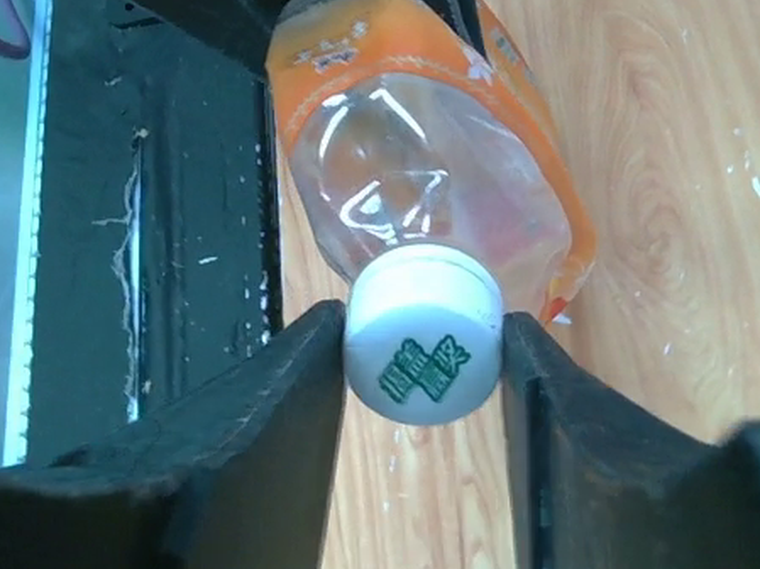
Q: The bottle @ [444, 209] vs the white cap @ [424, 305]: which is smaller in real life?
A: The white cap.
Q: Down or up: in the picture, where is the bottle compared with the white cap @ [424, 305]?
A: Up.
